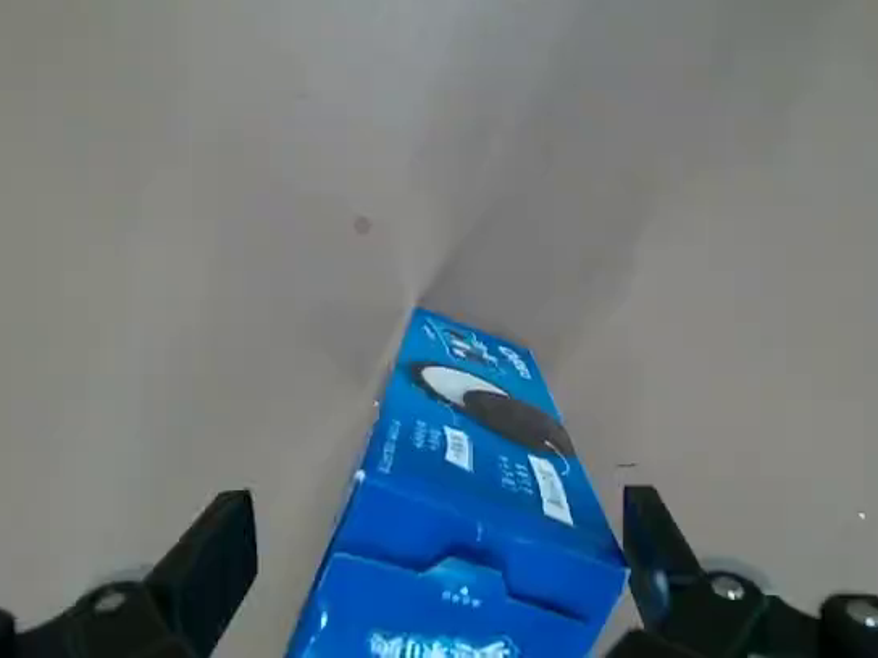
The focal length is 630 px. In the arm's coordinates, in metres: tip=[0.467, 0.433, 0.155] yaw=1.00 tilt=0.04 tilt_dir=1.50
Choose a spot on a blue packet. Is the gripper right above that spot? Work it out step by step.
Blue packet: at (470, 481)
Going straight down, the gripper lands at: (444, 492)
Error right in the image ≈ 0.007 m
Error up in the image ≈ 0.010 m
Image right, in the arm's axes = (cos(yaw), sin(yaw)) = (cos(1.00), sin(1.00)) = (0.540, 0.841)
Image up, in the arm's axes = (-sin(yaw), cos(yaw)) = (-0.841, 0.540)
Move = error right × image right + error up × image up = 0.007 × (0.540, 0.841) + 0.010 × (-0.841, 0.540) = (-0.005, 0.011) m
New position = tip + move = (0.467, 0.433) + (-0.005, 0.011) = (0.462, 0.444) m
Length of the move = √((-0.005)² + 0.011²) = 0.012 m
Lined up (within 0.02 m)? 0.012 < 0.02, so yes
